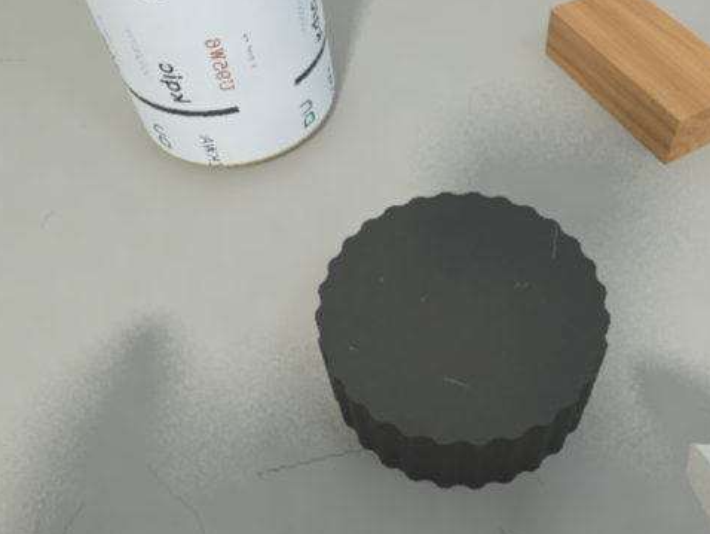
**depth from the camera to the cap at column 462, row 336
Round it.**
0.13 meters from the camera.

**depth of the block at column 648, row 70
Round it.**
0.17 meters from the camera.

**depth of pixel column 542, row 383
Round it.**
0.12 meters from the camera.

